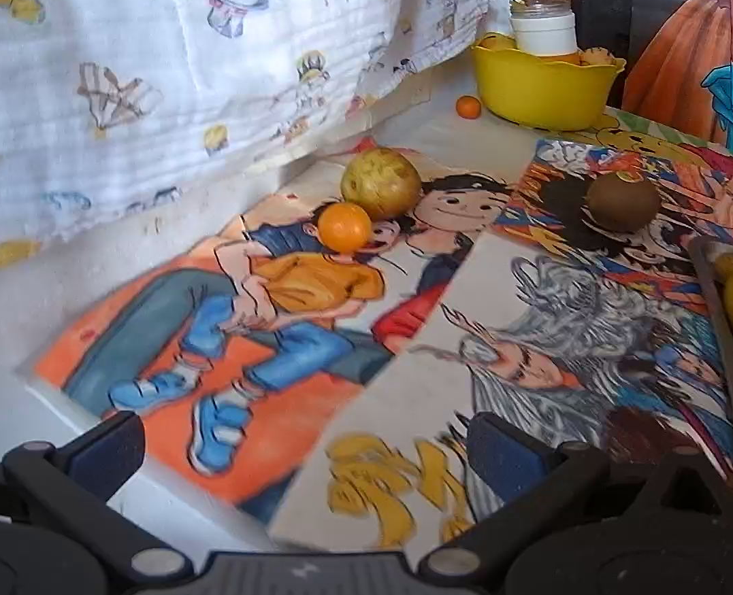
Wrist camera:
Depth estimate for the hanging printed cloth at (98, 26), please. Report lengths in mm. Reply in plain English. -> Close to 161 millimeters.
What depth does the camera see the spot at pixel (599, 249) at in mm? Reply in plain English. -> About 351 millimeters.
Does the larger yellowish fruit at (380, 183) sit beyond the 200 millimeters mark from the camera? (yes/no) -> yes
